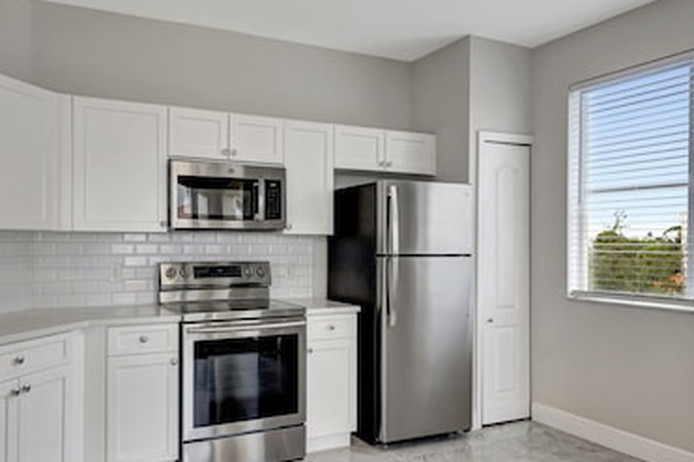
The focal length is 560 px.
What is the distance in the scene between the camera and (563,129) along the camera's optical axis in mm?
4141

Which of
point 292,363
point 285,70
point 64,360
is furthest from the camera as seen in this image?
point 285,70

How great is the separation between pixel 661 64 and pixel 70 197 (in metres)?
3.60

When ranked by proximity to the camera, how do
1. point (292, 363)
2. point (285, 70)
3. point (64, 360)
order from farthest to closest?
point (285, 70) → point (292, 363) → point (64, 360)

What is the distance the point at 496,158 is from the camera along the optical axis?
13.8ft

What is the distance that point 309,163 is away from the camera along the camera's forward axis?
3.88 meters

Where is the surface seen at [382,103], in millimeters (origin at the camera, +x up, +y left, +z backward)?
(1035, -267, -4590)

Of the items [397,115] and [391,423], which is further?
[397,115]

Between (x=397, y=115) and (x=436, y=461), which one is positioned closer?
(x=436, y=461)

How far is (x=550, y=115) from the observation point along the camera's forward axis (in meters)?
4.24

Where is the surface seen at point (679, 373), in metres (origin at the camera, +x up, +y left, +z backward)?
(-0.82, -1.90, -3.49)

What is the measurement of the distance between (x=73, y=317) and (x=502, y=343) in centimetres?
295

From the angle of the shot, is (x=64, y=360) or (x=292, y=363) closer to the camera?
(x=64, y=360)

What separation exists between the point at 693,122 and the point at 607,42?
79 cm

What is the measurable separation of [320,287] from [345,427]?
1.03 m

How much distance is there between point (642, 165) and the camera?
3.75 metres

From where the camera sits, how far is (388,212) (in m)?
3.67

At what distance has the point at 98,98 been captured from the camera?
10.7 feet

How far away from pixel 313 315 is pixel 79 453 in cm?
153

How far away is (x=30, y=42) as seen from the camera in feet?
10.6

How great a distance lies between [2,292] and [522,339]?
3542 millimetres

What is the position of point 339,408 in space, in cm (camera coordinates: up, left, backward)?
(-115, 7, -367)

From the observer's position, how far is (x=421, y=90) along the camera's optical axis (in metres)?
4.60
